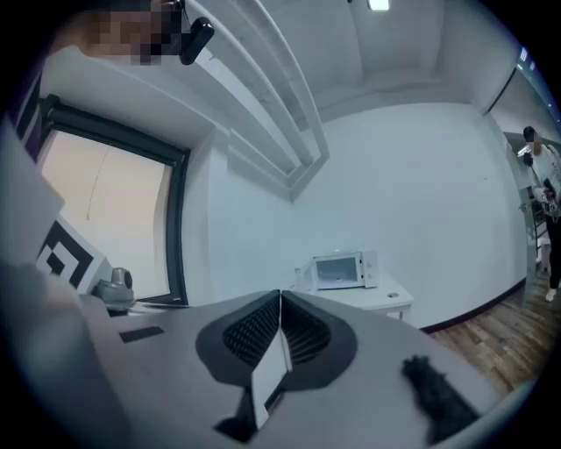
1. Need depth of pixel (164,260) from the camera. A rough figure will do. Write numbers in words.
fifty-three centimetres
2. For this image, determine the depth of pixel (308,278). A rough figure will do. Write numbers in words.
eighty-two centimetres
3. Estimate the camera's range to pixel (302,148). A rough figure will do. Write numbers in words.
one hundred fifteen centimetres
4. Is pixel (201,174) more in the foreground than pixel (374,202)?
yes
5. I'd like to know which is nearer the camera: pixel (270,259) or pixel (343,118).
pixel (270,259)
